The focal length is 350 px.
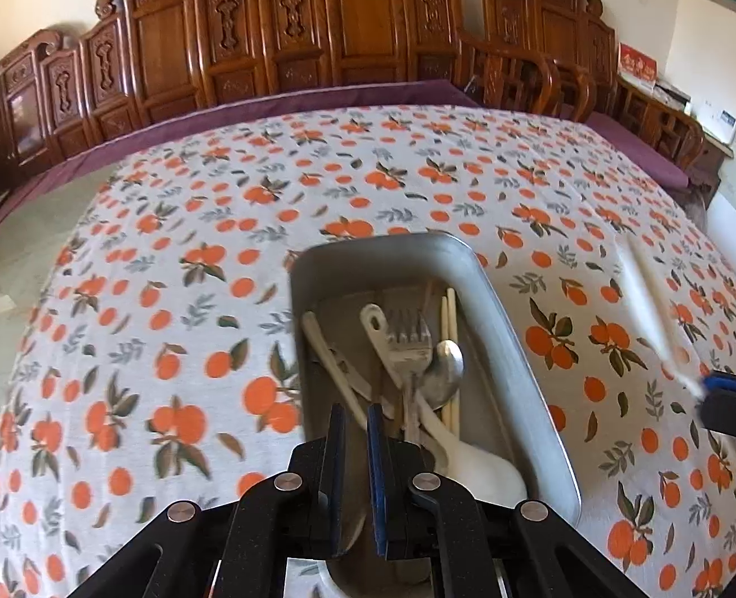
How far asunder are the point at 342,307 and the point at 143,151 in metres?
0.550

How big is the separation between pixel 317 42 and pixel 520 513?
4.239 feet

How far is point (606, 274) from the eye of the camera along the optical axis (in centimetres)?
29.7

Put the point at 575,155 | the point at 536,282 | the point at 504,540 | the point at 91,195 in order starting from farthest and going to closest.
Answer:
the point at 575,155 → the point at 91,195 → the point at 536,282 → the point at 504,540

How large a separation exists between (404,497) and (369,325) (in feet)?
0.513

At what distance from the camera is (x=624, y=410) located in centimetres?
20.3

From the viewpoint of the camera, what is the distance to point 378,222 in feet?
1.089

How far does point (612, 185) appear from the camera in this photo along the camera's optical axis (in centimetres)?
43.4

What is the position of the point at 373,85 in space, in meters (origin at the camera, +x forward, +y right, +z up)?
(1.012, 0.025, 0.721)

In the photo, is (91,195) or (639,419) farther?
(91,195)

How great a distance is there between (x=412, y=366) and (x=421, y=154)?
12.89 inches

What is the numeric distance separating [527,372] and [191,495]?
0.688 feet

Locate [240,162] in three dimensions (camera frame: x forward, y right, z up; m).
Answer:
(0.429, -0.173, 0.192)

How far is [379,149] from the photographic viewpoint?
0.443 meters

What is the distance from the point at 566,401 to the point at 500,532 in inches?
7.27

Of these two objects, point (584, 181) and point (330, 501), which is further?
point (584, 181)

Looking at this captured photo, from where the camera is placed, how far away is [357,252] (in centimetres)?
23.9

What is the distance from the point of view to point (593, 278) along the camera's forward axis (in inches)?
11.50

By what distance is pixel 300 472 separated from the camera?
85mm

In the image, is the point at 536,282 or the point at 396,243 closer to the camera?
the point at 396,243

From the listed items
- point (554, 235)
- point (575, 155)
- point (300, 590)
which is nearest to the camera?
point (300, 590)

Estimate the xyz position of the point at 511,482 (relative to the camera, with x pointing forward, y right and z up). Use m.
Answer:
(0.154, 0.078, -0.096)

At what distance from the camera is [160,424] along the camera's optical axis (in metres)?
0.196
